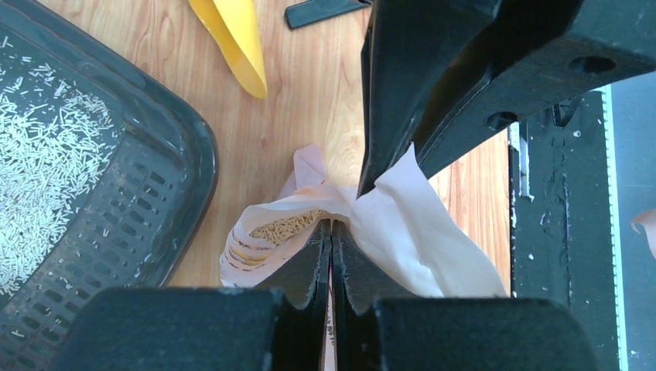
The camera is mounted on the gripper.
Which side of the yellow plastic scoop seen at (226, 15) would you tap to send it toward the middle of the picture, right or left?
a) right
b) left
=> b)
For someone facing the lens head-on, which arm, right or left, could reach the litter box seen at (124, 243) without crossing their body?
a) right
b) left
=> a)
